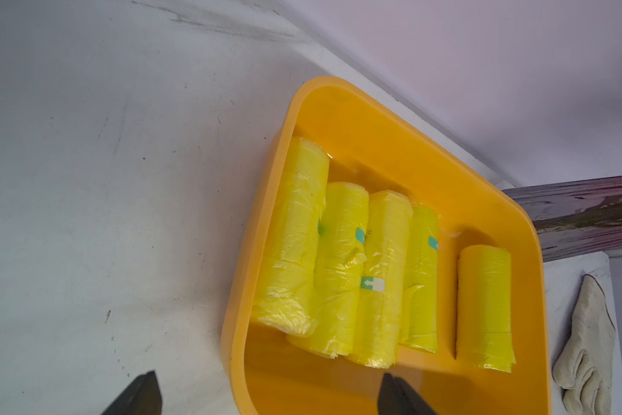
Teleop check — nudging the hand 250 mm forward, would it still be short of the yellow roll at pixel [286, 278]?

no

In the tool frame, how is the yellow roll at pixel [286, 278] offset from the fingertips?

right: 3 mm, down: 31 mm, forward: 101 mm

